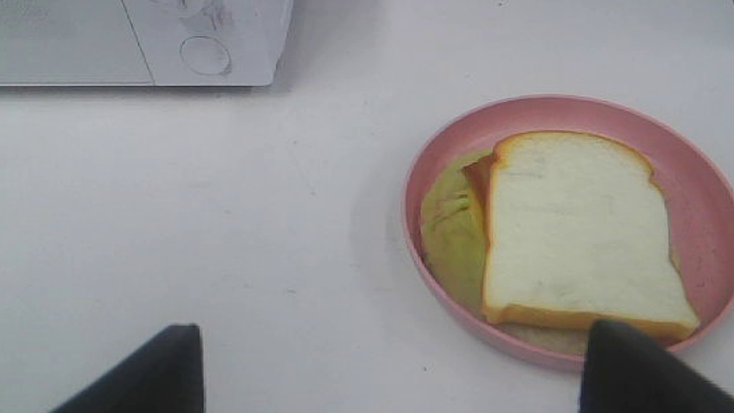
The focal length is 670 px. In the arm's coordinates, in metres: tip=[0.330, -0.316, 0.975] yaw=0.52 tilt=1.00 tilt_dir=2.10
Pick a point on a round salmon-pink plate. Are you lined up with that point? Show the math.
Round salmon-pink plate: pixel (709, 235)
Where the gripper would land if lowered straight down: below the picture
Error right in the picture ≈ 0.204 m
Error up in the picture ≈ 0.185 m
Picture right, in the arm's axes = (cos(yaw), sin(yaw)) = (cos(0.52), sin(0.52)) = (0.868, 0.497)
Picture up, in the arm's axes = (-sin(yaw), cos(yaw)) = (-0.497, 0.868)
Move = error right × picture right + error up × picture up = 0.204 × (0.868, 0.497) + 0.185 × (-0.497, 0.868) = (0.085, 0.262) m
New position = tip + move = (0.330, -0.316) + (0.085, 0.262) = (0.415, -0.054) m
Distance to move = √(0.085² + 0.262²) = 0.275 m
Lined up (within 0.02 m)? 0.275 ≥ 0.02, so no
